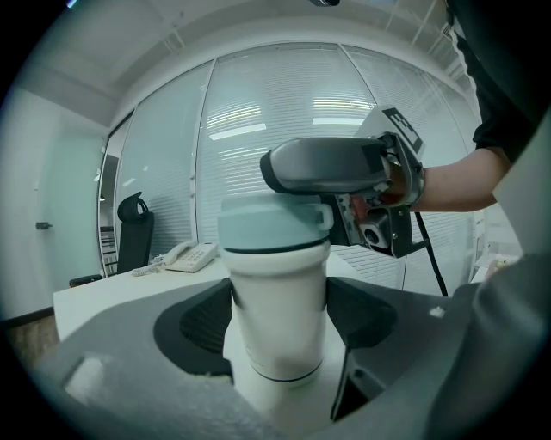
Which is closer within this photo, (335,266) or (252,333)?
(252,333)

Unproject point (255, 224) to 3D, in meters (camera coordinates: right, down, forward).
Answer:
(-0.011, 0.004, 0.062)

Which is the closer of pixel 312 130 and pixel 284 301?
pixel 284 301

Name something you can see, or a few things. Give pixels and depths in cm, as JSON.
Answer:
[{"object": "white cup", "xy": [278, 283], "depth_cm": 6.4}, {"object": "phone", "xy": [191, 255], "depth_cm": 44.5}]

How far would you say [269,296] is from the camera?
6.6 centimetres

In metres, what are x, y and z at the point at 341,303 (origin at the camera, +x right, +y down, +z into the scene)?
(0.038, 0.053, 0.066)

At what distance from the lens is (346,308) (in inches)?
2.39

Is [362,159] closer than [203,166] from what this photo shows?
Yes

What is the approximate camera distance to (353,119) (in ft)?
1.769

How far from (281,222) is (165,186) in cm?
92.7

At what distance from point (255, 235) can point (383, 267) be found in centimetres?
74.1

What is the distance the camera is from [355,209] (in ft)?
0.434

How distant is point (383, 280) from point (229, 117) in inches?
47.66

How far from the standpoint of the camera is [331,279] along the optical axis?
0.264 feet

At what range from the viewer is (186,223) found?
0.627 metres

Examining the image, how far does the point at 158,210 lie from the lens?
2.143 feet

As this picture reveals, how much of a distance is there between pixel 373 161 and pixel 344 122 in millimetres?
729

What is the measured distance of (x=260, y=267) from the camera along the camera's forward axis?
6.3cm
